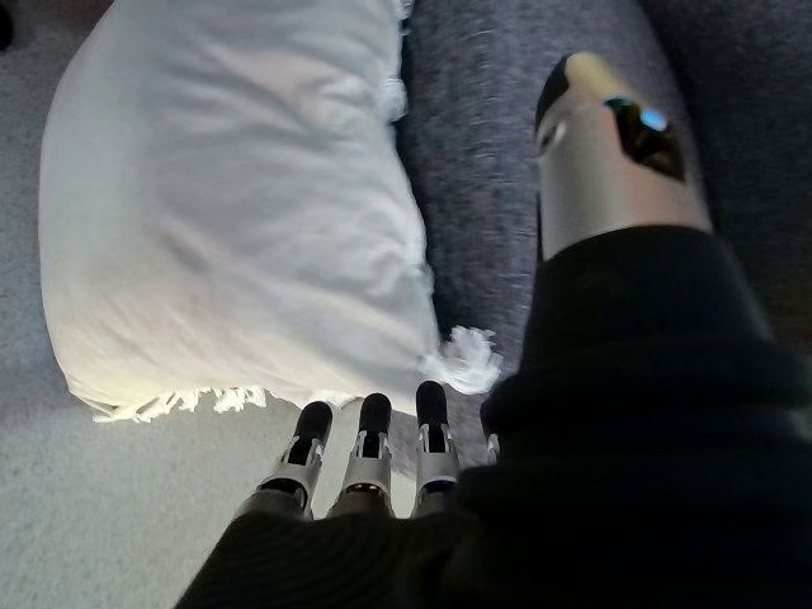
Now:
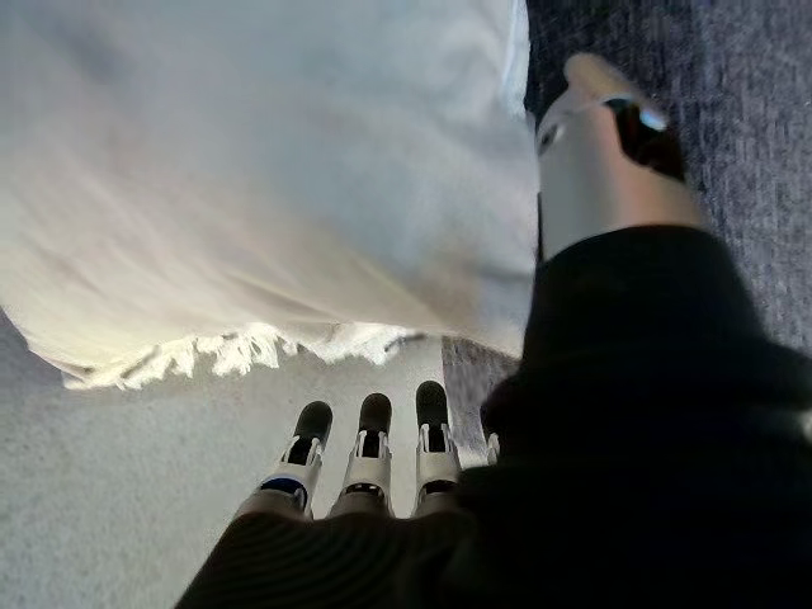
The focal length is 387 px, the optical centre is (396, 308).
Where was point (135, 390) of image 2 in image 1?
[145, 423]
